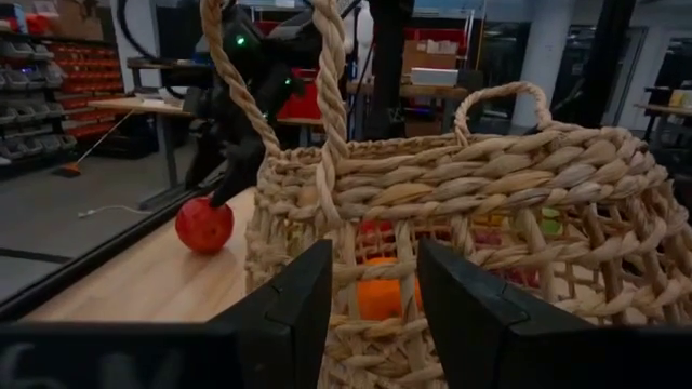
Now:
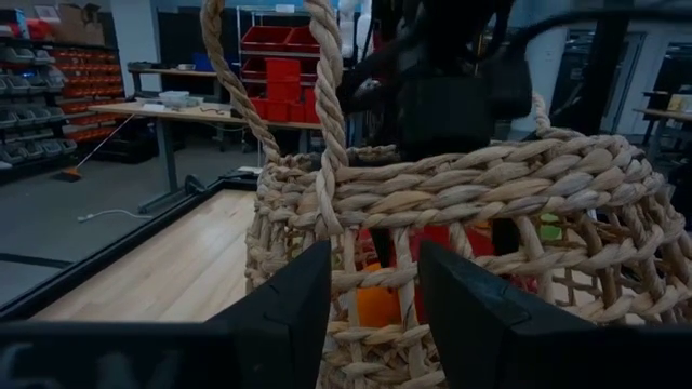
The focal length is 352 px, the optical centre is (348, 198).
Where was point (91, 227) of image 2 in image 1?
[91, 223]
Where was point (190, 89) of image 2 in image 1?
[189, 84]
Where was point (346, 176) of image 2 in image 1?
[347, 169]
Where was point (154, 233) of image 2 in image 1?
[154, 228]
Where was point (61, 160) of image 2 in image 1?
[60, 156]
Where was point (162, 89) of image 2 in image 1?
[162, 84]
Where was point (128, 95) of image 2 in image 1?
[127, 91]
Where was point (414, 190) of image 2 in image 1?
[415, 183]
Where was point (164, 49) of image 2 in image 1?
[164, 44]
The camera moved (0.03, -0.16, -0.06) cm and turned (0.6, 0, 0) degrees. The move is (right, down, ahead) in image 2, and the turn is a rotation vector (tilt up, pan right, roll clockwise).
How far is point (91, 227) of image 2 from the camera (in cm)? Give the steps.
Same point in image 1: (91, 223)
Lens distortion: small
With the camera's turn undone = (91, 223) rotated by (-0.6, 0, 0) degrees = (91, 227)
Disparity in x = 91 - 91 = 0 px, too small to triangulate
Depth by eye: about 242.0 cm
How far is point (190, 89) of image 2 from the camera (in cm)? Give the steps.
Same point in image 1: (189, 84)
Lens distortion: small
With the camera's turn undone = (189, 84) rotated by (-0.6, 0, 0) degrees = (190, 88)
Disparity in y = 88 - 89 = -1 px, too small to triangulate
Depth by eye: about 363.2 cm
